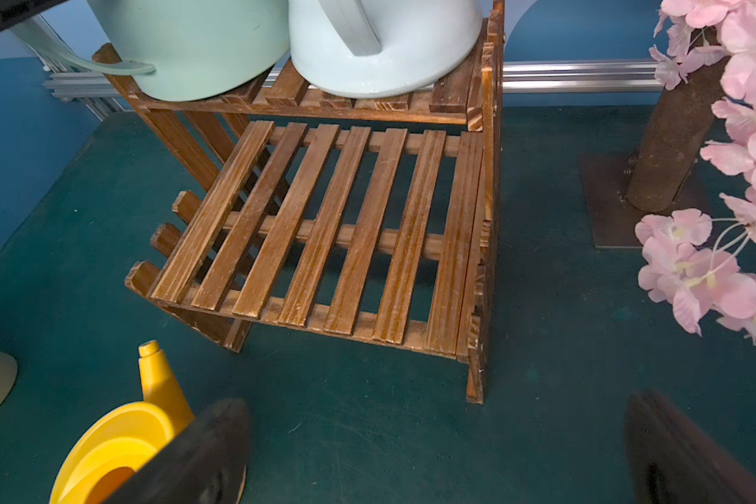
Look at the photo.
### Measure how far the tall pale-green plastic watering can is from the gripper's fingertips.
27.5 centimetres

